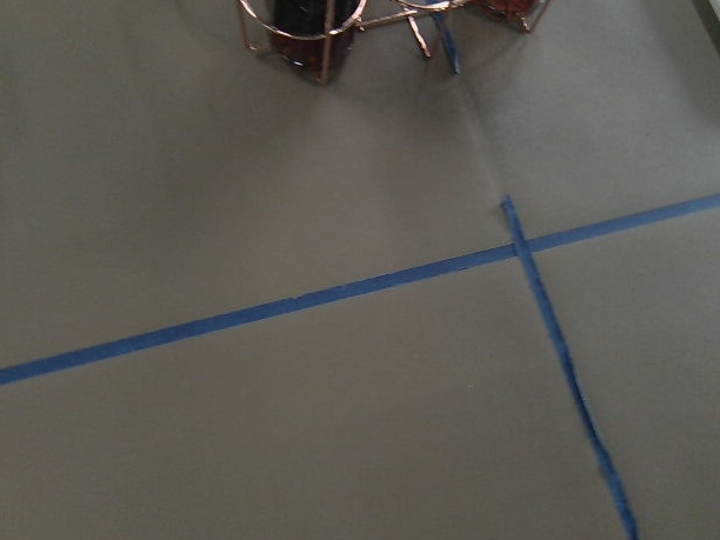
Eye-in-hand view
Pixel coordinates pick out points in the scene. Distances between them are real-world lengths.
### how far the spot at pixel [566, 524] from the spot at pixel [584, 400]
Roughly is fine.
around 8 cm

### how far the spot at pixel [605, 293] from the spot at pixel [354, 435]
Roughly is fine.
around 20 cm

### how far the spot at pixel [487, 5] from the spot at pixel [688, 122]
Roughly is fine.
around 18 cm

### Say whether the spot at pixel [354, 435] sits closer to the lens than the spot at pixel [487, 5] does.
yes

